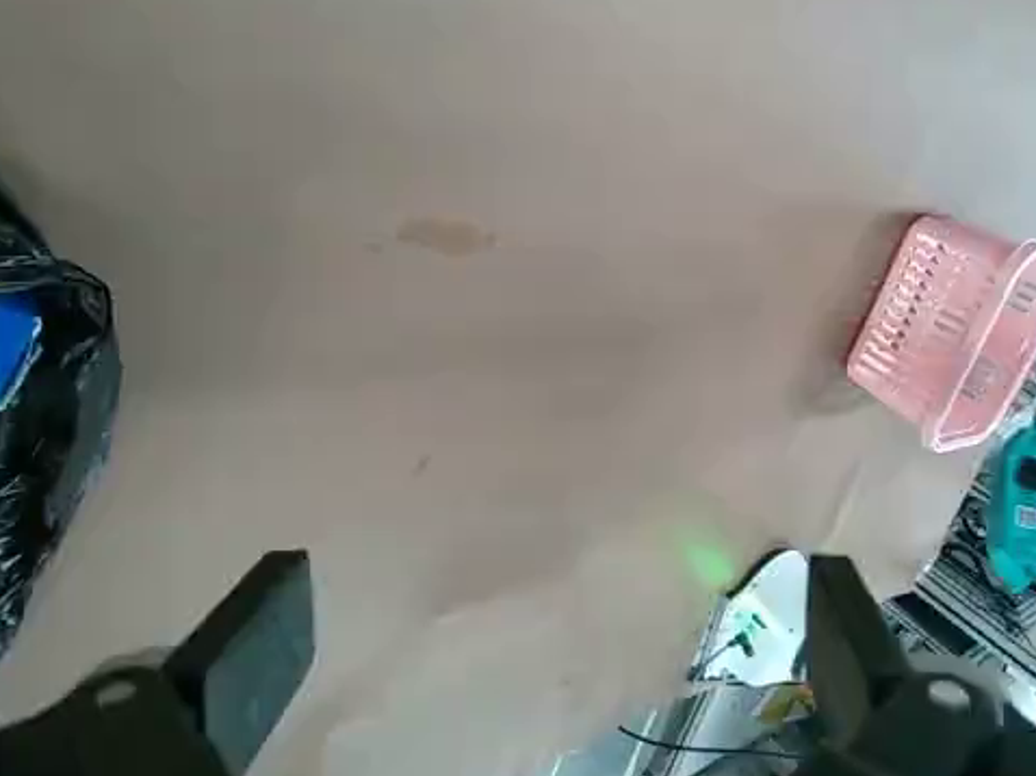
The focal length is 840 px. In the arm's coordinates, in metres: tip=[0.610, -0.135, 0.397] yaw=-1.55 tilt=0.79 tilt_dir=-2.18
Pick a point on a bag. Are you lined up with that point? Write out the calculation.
Bag: at (1, 477)
Where the gripper would land if lowered straight down: (100, 71)
Offset right in the image ≈ -0.113 m
Offset up in the image ≈ -0.198 m
Image right, in the arm's axes = (cos(yaw), sin(yaw)) = (cos(-1.55), sin(-1.55)) = (0.021, -1.000)
Image up, in the arm's axes = (-sin(yaw), cos(yaw)) = (1.000, 0.021)
Move = offset right × image right + offset up × image up = -0.113 × (0.021, -1.000) + (-0.198) × (1.000, 0.021) = (-0.200, 0.109) m
Goal = tip + move = (0.610, -0.135) + (-0.200, 0.109) = (0.410, -0.026) m
Length of the move = √((-0.200)² + 0.109²) = 0.228 m
Lined up (within 0.02 m)? 0.228 ≥ 0.02, so no
